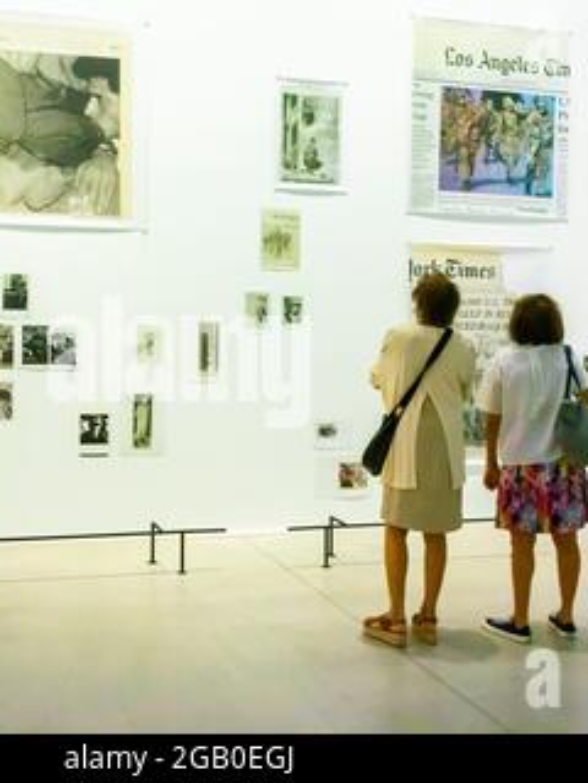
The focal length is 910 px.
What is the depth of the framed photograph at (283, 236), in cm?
433.6
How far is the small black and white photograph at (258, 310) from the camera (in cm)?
433.6
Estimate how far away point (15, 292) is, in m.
4.098
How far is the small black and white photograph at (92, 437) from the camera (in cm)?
422.7
